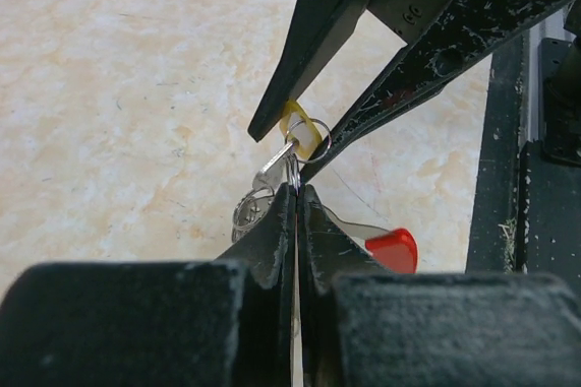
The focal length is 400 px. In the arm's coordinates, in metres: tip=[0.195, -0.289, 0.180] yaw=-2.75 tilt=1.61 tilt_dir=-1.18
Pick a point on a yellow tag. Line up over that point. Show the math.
Yellow tag: at (307, 135)
Where the gripper would land: (308, 335)
Error right in the image ≈ 0.004 m
Error up in the image ≈ 0.020 m
Image right, in the arm's axes = (cos(yaw), sin(yaw)) = (cos(-2.75), sin(-2.75)) = (-0.924, -0.382)
Image up, in the arm's axes = (-sin(yaw), cos(yaw)) = (0.382, -0.924)
Move = error right · image right + error up · image up = 0.004 · (-0.924, -0.382) + 0.020 · (0.382, -0.924) = (0.004, -0.020) m
Goal = tip + move = (0.195, -0.289) + (0.004, -0.020) = (0.199, -0.309) m
Distance to move = √(0.004² + (-0.020)²) = 0.02040 m
Already lined up (within 0.02 m)? 0.02040 ≥ 0.02, so no
